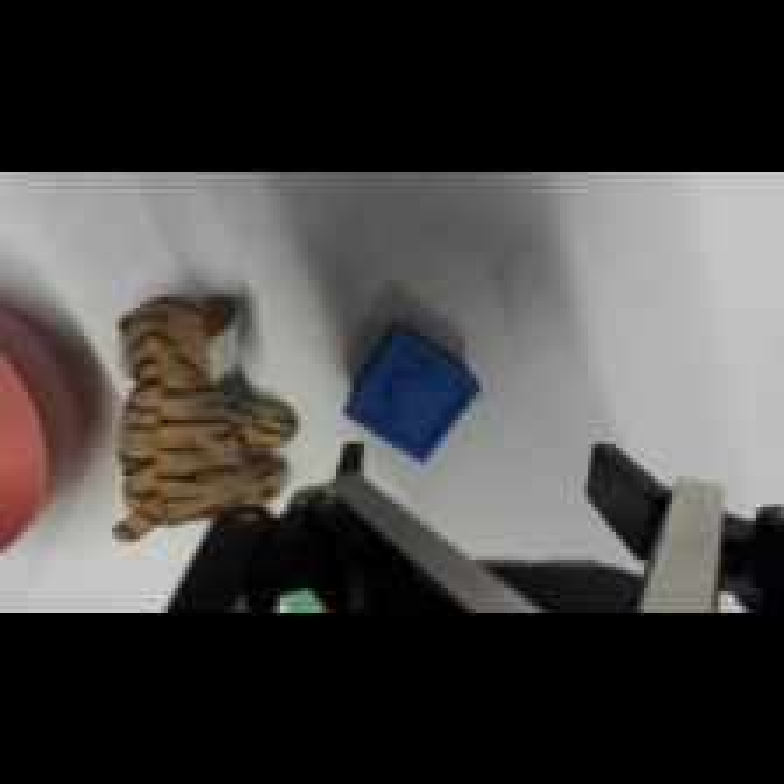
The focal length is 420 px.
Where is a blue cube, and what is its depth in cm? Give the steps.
Pixel: (411, 390)
Endpoints: (383, 436), (441, 348)
Apparent size = √((441 - 383)² + (436 - 348)²) = 105 px
Real size ≈ 5.7 cm
Depth = focal length × real size / apparent size = 420 × 5.7 / 105 = 22.8 cm
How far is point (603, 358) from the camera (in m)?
0.28
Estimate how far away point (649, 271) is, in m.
0.26
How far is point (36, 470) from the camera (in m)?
0.28
